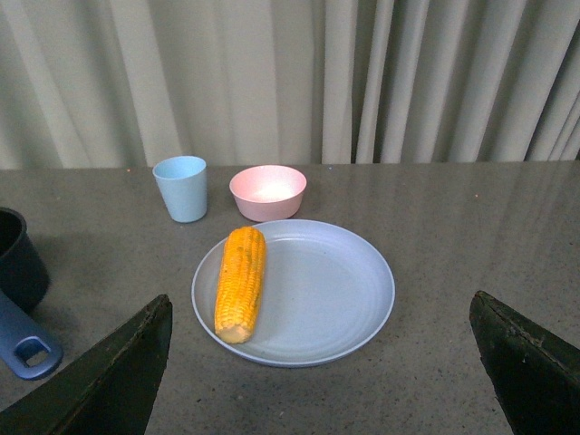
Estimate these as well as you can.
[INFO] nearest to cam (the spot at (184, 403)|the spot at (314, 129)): the spot at (184, 403)
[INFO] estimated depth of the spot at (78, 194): 0.631 m
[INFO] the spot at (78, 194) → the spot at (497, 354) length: 0.694 m
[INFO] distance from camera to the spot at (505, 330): 0.084 m
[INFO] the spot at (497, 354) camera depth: 0.088 m
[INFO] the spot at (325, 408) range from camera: 0.310 m
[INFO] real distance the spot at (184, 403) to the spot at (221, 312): 0.084 m
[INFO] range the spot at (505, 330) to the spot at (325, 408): 0.264 m
